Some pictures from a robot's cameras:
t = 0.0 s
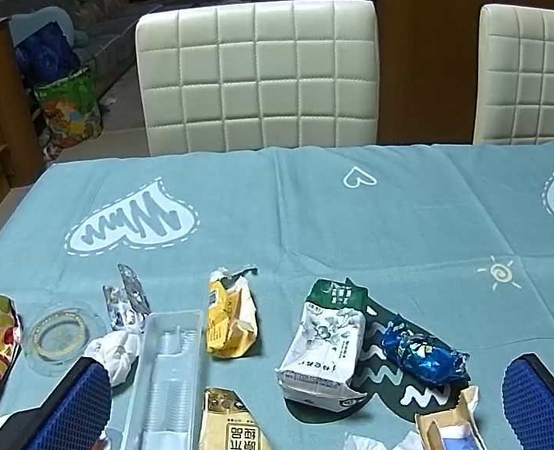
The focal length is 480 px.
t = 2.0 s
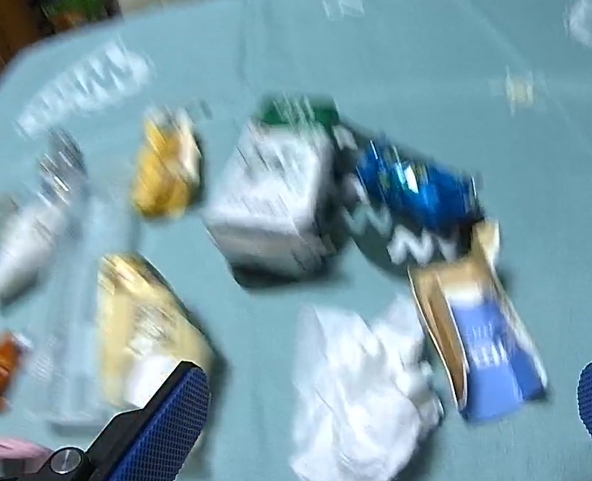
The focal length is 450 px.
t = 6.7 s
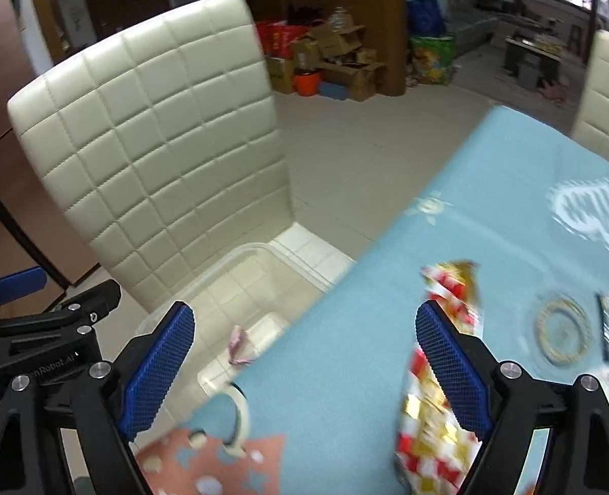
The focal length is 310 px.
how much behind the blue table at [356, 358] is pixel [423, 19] About 1.67 meters.
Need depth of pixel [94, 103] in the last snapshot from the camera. The camera is 0.32 meters from pixel [94, 103] in the last snapshot.
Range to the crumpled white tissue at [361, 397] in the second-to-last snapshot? Looks like 0.17 meters.
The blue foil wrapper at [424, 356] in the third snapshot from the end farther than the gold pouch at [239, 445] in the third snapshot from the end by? That's about 0.05 meters.
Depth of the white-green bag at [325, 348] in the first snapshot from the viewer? 0.35 meters or so.
